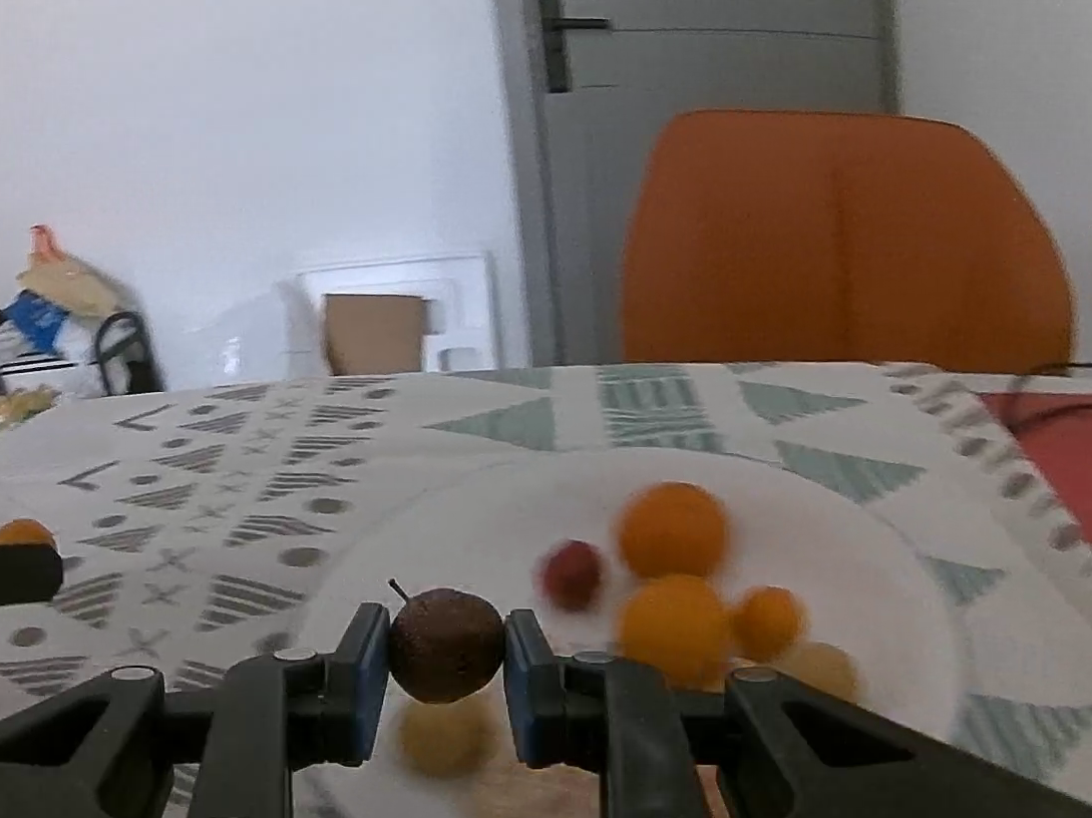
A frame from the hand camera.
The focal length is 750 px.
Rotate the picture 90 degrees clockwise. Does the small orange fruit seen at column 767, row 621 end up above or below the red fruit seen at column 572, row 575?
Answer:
below
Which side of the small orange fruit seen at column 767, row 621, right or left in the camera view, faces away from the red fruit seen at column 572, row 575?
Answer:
right
